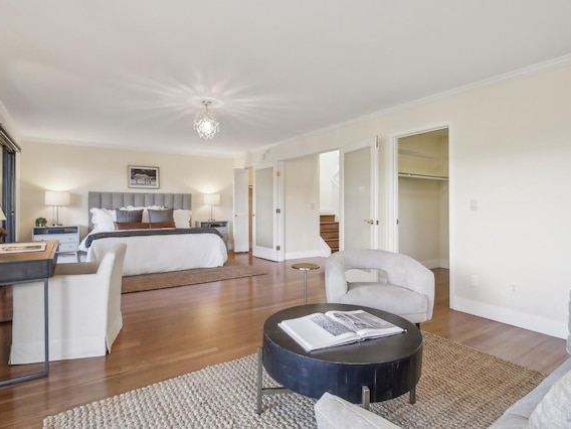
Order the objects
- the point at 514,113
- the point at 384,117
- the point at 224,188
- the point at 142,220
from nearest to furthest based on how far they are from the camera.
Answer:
the point at 514,113, the point at 384,117, the point at 142,220, the point at 224,188

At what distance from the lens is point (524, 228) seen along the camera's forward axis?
3.12 metres

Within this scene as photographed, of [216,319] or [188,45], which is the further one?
[216,319]

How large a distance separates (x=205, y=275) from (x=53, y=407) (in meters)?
3.30

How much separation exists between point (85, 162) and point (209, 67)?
15.6ft

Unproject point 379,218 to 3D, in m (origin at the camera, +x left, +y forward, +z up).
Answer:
(-1.21, 4.39, -0.05)

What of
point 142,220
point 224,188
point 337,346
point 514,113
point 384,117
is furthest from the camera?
point 224,188

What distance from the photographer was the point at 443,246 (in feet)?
19.1

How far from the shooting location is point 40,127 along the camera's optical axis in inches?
209

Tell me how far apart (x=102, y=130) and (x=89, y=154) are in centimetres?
135

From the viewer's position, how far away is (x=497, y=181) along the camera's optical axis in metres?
3.31

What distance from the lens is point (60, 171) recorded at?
6272 mm

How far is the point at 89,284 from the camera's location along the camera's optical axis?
241cm

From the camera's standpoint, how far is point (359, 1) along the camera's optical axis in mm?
2066

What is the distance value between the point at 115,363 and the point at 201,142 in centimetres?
479

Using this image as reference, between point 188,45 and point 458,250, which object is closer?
point 188,45

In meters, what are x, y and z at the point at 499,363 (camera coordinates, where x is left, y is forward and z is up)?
(-1.49, 2.39, -1.04)

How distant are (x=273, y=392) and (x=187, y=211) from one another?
5.80 m

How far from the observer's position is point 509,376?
2.20 metres

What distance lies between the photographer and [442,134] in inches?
220

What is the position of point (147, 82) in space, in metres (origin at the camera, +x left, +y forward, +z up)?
(1.37, 3.33, 1.30)

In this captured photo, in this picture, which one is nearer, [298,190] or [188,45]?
[188,45]

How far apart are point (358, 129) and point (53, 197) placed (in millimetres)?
5244
